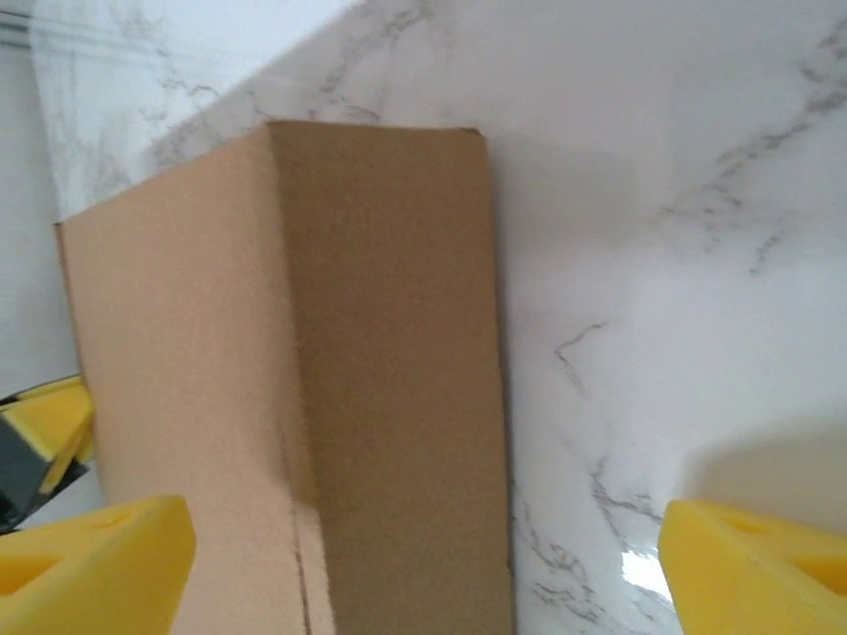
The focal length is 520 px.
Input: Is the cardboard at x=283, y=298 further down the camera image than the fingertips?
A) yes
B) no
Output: B
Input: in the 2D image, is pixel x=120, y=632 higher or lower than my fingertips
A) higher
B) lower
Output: B
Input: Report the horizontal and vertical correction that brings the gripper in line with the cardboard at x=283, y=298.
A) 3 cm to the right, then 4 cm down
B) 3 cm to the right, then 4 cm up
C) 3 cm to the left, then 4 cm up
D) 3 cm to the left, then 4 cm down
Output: C
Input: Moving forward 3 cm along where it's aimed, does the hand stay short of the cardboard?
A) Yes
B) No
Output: B
